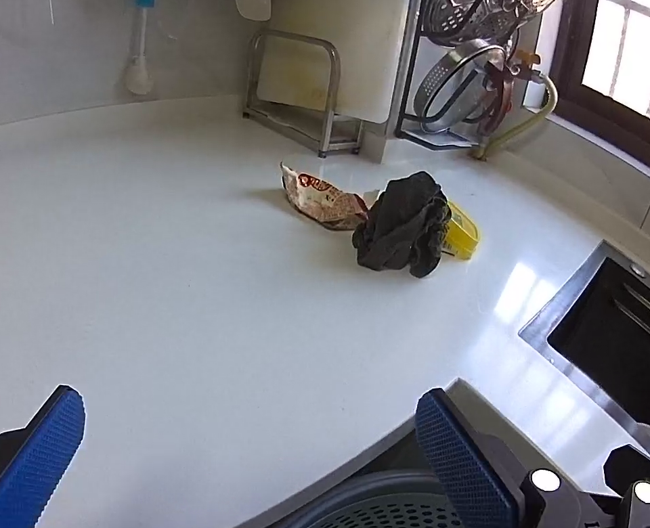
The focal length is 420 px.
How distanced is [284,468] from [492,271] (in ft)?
1.05

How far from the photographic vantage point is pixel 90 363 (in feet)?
0.72

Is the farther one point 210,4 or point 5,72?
point 210,4

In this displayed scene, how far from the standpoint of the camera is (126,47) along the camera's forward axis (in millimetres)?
516

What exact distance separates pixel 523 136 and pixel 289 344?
712 mm

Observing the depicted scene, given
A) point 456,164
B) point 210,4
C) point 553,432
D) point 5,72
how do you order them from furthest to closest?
point 456,164
point 210,4
point 5,72
point 553,432

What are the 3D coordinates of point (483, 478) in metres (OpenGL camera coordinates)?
(0.036, -0.045, -0.077)

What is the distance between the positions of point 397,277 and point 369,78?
11.26 inches

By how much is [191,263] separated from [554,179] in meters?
0.70

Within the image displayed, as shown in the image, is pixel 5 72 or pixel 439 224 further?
pixel 5 72

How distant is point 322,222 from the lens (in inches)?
16.67

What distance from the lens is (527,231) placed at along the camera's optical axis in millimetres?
547

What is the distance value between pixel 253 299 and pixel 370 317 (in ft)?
0.30

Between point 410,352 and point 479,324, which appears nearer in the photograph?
point 410,352

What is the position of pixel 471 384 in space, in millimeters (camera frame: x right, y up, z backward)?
(108, -85, -278)

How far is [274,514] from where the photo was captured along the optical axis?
18.6cm

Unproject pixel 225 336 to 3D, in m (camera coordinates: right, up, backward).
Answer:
(-0.066, -0.048, -0.267)

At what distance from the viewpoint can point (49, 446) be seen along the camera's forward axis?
75 millimetres

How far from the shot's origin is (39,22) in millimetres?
403

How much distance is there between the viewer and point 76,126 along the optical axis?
0.52 m

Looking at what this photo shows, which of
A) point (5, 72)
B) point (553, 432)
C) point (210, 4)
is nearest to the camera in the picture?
point (553, 432)

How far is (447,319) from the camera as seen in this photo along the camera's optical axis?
33.4cm

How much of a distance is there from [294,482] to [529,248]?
43.7 centimetres
